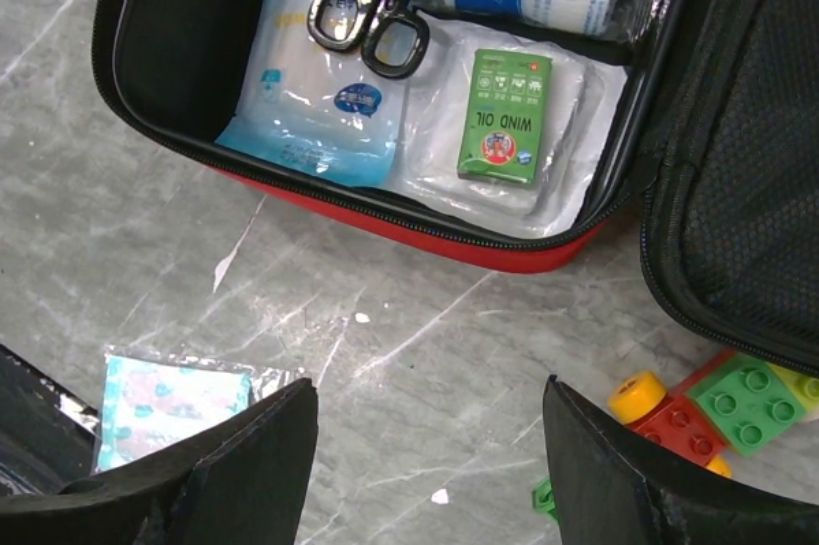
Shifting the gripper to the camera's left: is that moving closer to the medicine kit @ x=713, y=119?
no

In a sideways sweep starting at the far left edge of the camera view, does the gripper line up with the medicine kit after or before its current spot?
after

